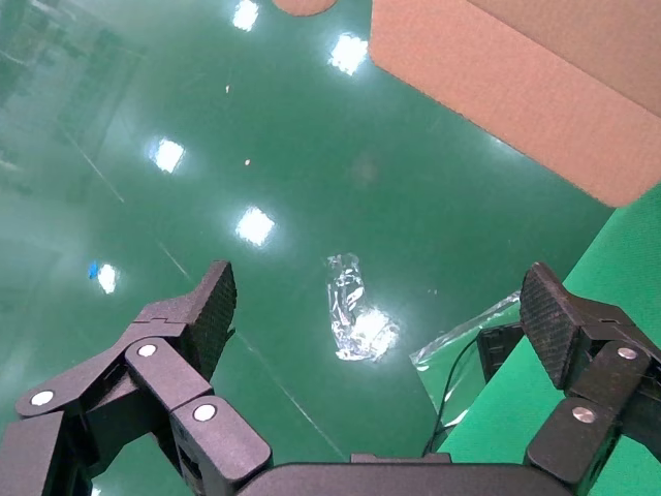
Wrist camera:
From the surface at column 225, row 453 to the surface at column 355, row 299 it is 32.3 centimeters.
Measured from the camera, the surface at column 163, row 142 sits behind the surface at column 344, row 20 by 7.2 centimeters.
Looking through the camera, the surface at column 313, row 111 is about 46.0 centimeters away.
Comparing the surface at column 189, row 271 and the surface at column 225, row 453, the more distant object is the surface at column 189, row 271.
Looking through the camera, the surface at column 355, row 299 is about 39.7 centimeters away.
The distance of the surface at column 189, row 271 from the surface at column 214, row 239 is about 4.4 centimeters.
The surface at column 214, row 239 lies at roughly 47.6 centimeters from the camera.
